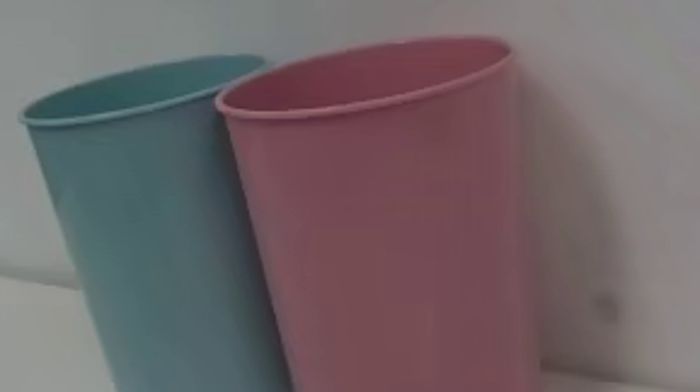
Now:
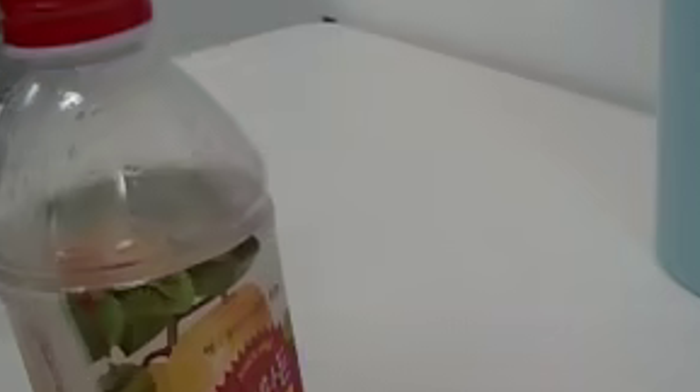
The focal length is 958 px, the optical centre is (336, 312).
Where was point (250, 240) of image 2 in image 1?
out of view
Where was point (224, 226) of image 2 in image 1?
out of view
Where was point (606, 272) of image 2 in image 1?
out of view
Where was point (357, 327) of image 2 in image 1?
out of view
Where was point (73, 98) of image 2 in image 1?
out of view
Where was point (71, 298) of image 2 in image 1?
out of view
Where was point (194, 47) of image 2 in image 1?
out of view
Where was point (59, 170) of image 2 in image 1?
out of view
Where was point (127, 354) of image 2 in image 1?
out of view
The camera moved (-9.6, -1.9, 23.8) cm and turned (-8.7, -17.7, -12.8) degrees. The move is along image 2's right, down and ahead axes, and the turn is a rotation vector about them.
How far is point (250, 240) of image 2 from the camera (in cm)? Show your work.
In image 1: out of view, so can't triangulate
Depth by eye ≈ 20.7 cm
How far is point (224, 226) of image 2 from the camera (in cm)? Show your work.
In image 1: out of view, so can't triangulate
Depth by eye ≈ 20.0 cm
